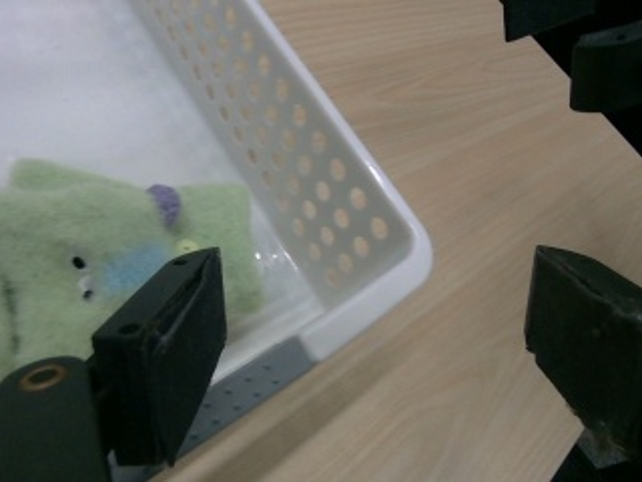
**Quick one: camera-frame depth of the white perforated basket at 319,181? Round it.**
19 cm

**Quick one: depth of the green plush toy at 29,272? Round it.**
13 cm

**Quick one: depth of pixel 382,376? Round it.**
22 cm

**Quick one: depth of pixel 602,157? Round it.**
41 cm

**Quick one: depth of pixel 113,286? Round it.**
14 cm

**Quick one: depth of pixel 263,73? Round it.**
19 cm

